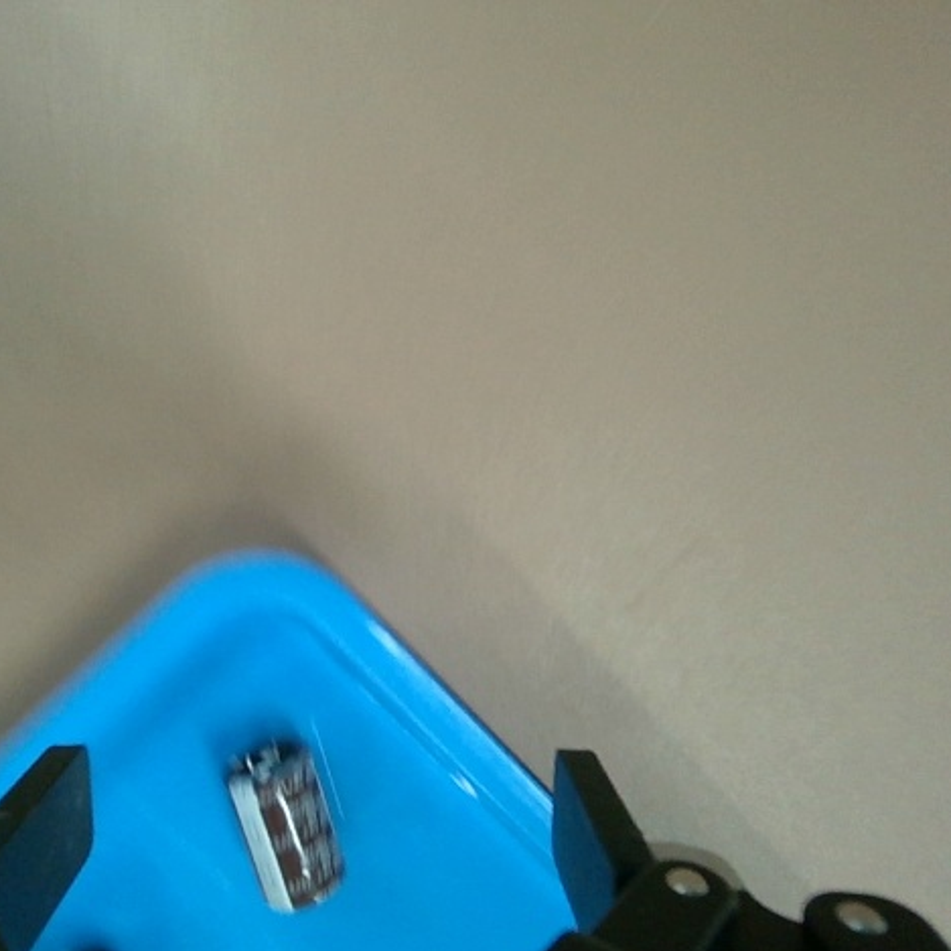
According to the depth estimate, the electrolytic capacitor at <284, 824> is 258 mm from the camera.
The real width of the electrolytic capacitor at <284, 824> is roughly 29 mm.
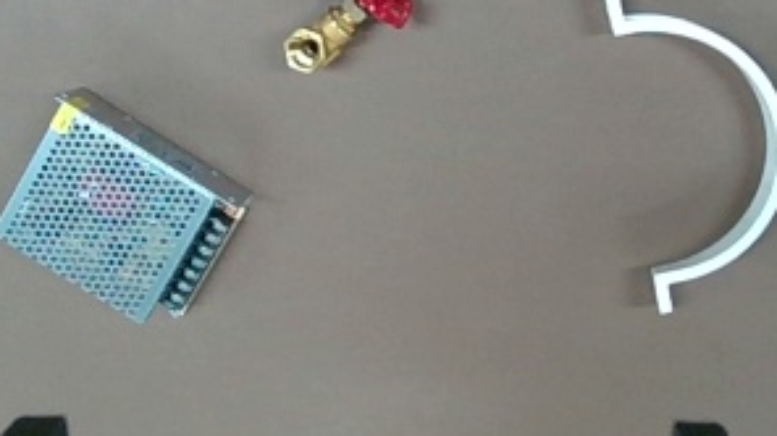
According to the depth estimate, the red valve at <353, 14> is 598 mm from the camera.
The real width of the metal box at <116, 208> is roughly 129 mm.
